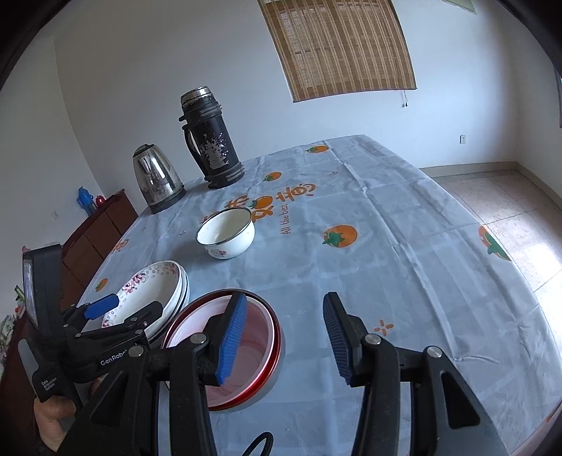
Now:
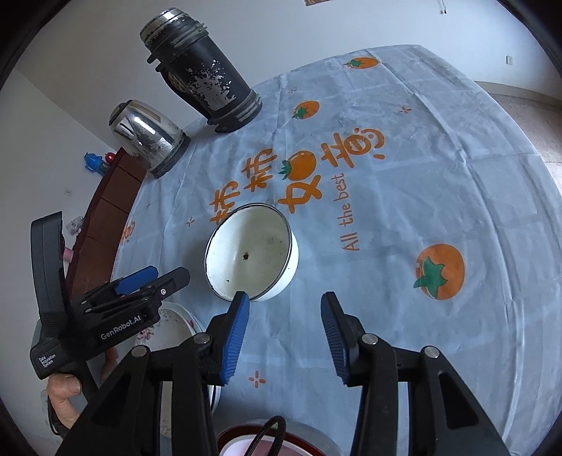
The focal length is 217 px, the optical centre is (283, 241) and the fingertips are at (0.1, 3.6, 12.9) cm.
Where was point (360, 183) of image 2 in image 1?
[296, 206]
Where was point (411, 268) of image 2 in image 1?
[321, 236]
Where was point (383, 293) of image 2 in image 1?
[303, 248]
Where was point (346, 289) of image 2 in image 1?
[281, 249]
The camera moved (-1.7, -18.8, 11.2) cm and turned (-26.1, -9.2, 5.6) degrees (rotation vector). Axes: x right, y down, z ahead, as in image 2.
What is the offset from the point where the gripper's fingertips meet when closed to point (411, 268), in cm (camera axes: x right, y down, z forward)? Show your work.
In image 1: (321, 236)
Lens distortion: significant, but it mostly cancels in the depth
Corrected for the turn = (321, 236) rotated by (26.1, 9.2, -5.6) degrees = (360, 119)
Disparity in y = 119 - 268 = -149 px
Pixels from centre = 119 - 241 = -122 px
Depth = (focal length × move down - pixels from centre × move ahead) / disparity = (217 × (-18.8) - (-122) × 11.2) / (-149) = (-4079.6 - (-1366.4)) / (-149) = -2713.2 / (-149) = 18.2 cm
Right of the camera ≈ 12.5 cm
Down from the camera ≈ 2.6 cm
Offset = (right, down, depth) - fingertips = (12.5, 2.6, 18.2) - (0.1, 3.6, 12.9) = (12.4, -1.0, 5.3) cm
If I closed now, would that point be between the fingertips? no
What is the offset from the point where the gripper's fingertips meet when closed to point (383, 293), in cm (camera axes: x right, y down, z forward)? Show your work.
In image 1: (303, 248)
Lens distortion: significant, but it mostly cancels in the depth
Corrected for the turn = (303, 248) rotated by (26.1, 9.2, -5.6) degrees = (339, 137)
Disparity in y = 137 - 293 = -156 px
Pixels from centre = 137 - 241 = -104 px
Depth = (focal length × move down - pixels from centre × move ahead) / disparity = (217 × (-18.8) - (-104) × 11.2) / (-156) = (-4079.6 - (-1164.8)) / (-156) = -2914.8 / (-156) = 18.7 cm
Right of the camera ≈ 9.6 cm
Down from the camera ≈ 5.0 cm
Offset = (right, down, depth) - fingertips = (9.6, 5.0, 18.7) - (0.1, 3.6, 12.9) = (9.5, 1.4, 5.8) cm
If I closed now, would that point be between the fingertips? no
